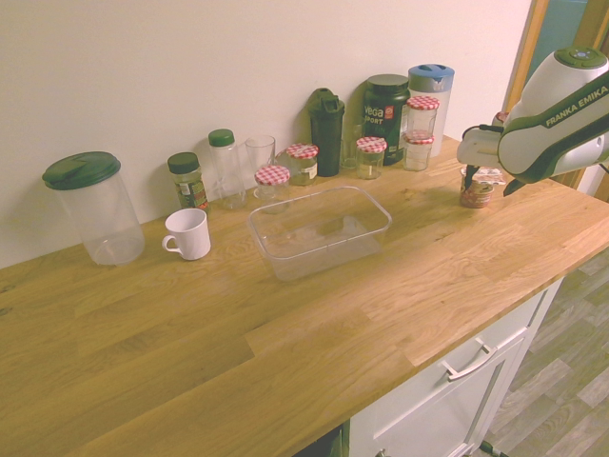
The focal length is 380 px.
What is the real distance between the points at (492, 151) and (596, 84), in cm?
29.6
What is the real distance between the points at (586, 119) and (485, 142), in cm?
25.7
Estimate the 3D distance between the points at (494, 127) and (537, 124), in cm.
18.9
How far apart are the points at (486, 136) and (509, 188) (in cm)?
18.2
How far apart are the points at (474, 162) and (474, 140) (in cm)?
6.2
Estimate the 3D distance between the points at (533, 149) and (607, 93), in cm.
11.0
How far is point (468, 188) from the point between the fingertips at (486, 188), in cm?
4.5
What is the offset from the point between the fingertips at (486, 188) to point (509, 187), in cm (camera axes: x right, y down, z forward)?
3.9, -0.2, -2.3
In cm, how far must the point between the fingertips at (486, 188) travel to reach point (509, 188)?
4.5
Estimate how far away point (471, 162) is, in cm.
75.6
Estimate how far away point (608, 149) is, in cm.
53.4
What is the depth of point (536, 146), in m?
0.52
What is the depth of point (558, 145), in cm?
48.9
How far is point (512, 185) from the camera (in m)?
0.81
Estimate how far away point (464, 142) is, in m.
0.73
